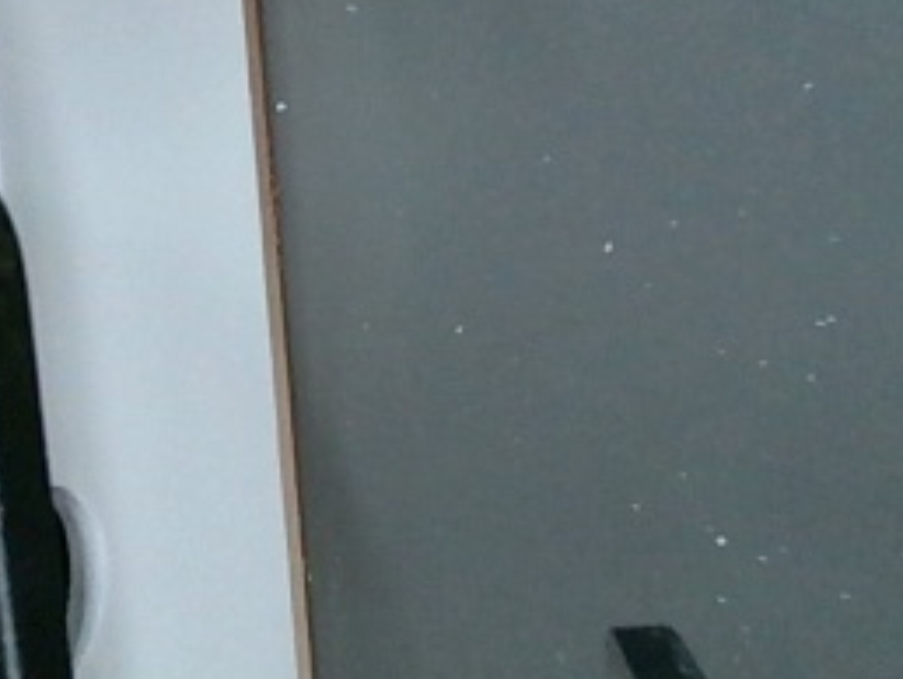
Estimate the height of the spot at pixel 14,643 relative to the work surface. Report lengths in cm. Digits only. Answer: 16.3
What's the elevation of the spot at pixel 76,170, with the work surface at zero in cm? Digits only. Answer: 9.2
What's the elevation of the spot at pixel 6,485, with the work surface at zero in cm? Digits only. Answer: 16.1
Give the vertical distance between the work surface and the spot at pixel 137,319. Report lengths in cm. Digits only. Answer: 7.5
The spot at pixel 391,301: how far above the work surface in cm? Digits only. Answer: 0.0
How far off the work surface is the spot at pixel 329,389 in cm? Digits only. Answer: 0.0
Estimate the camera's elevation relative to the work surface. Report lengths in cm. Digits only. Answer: 30.7
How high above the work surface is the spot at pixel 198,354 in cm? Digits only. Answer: 5.0
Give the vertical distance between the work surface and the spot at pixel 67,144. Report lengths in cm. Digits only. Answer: 9.3
